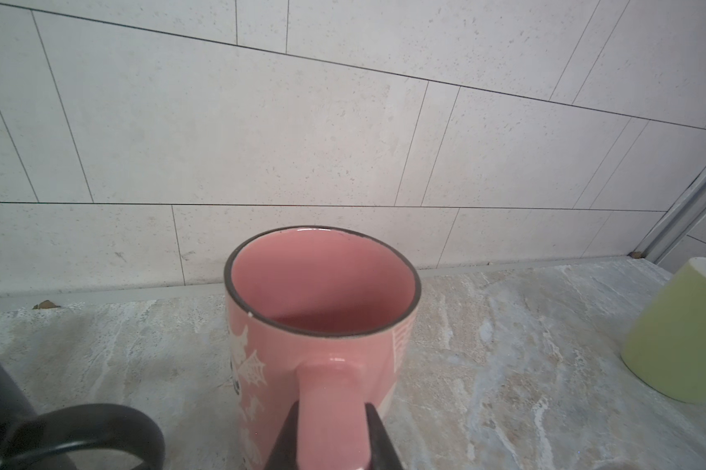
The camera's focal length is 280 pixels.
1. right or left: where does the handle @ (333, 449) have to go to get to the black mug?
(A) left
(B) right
(A) left
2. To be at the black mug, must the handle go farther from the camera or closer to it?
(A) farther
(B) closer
(A) farther
